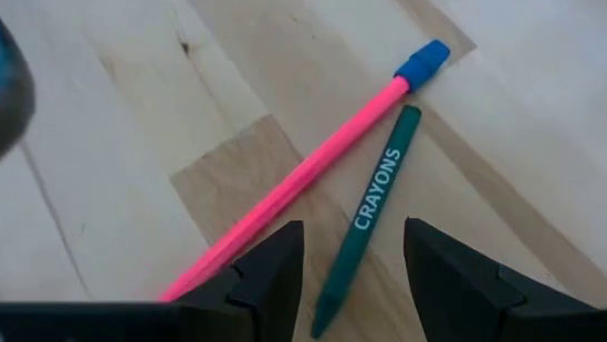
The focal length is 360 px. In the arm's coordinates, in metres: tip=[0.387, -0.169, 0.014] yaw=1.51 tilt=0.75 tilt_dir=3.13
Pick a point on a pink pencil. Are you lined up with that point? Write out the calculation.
Pink pencil: pixel (420, 68)
Spot straight below the gripper: (355, 245)
Gap right in the image ≈ 0.028 m
Gap up in the image ≈ 0.067 m
Image right, in the arm's axes = (cos(yaw), sin(yaw)) = (cos(1.51), sin(1.51)) = (0.061, 0.998)
Image up, in the arm's axes = (-sin(yaw), cos(yaw)) = (-0.998, 0.061)
Move = gap right × image right + gap up × image up = 0.028 × (0.061, 0.998) + 0.067 × (-0.998, 0.061) = (-0.065, 0.032) m
Goal = tip + move = (0.387, -0.169) + (-0.065, 0.032) = (0.322, -0.137) m
Length of the move = √((-0.065)² + 0.032²) = 0.072 m
Lined up (within 0.02 m)? 0.072 ≥ 0.02, so no
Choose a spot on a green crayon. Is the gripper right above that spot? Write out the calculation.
Green crayon: pixel (344, 269)
Spot straight below the gripper: (355, 245)
Gap right in the image ≈ -0.004 m
Gap up in the image ≈ -0.008 m
Image right, in the arm's axes = (cos(yaw), sin(yaw)) = (cos(1.51), sin(1.51)) = (0.061, 0.998)
Image up, in the arm's axes = (-sin(yaw), cos(yaw)) = (-0.998, 0.061)
Move = gap right × image right + gap up × image up = -0.004 × (0.061, 0.998) + (-0.008) × (-0.998, 0.061) = (0.008, -0.004) m
Goal = tip + move = (0.387, -0.169) + (0.008, -0.004) = (0.395, -0.173) m
Length of the move = √(0.008² + (-0.004)²) = 0.009 m
Lined up (within 0.02 m)? 0.009 < 0.02, so yes
